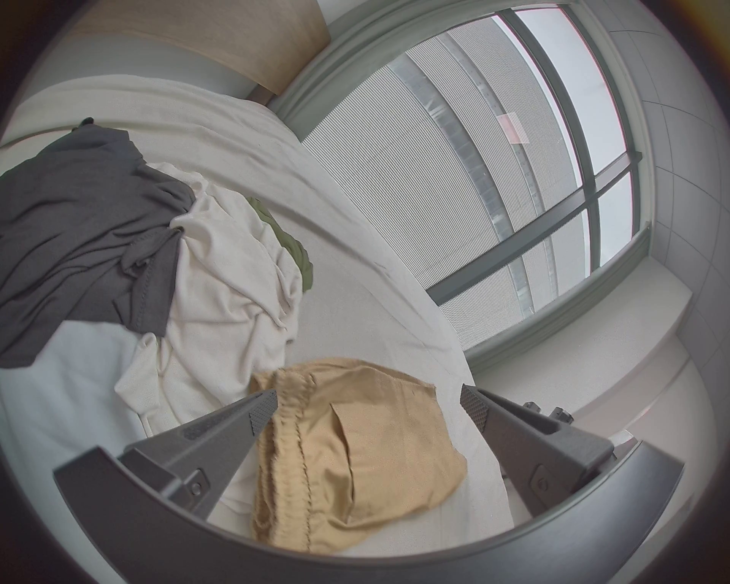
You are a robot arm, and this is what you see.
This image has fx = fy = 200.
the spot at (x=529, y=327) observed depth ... 139.9 centimeters
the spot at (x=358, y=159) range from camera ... 94.5 centimeters
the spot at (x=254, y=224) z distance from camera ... 22.6 centimeters
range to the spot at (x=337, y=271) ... 40.8 centimeters
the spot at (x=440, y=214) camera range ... 112.4 centimeters
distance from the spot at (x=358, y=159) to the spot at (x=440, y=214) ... 58.8 centimeters
